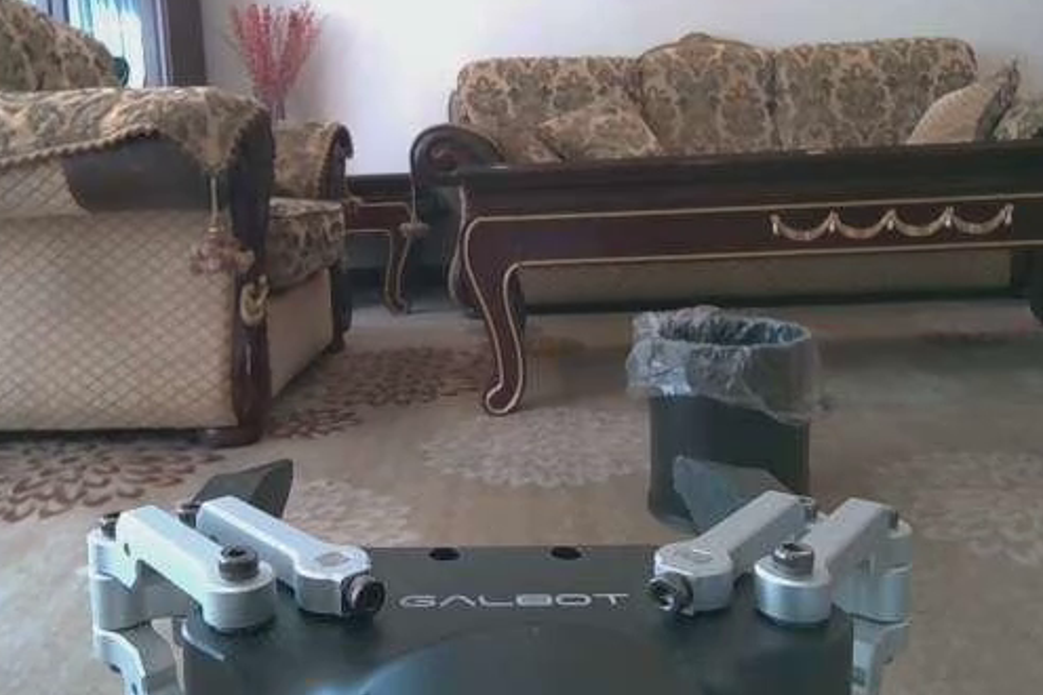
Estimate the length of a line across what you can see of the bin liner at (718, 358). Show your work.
Actual size: about 22.9 cm
Edges: (634, 341), (818, 379)
Size in pixels = sqrt((818 - 634)^2 + (379 - 341)^2) = 188 px
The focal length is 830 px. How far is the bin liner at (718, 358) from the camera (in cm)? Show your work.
Depth = focal length * actual size / size in pixels = 830 * 22.9 / 188 = 101.1 cm
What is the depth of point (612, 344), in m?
2.313
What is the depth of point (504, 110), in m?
3.295
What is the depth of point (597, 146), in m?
2.902
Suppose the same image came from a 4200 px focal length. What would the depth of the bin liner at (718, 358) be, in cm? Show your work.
Depth = focal length * actual size / size in pixels = 4200 * 22.9 / 188 = 511.6 cm
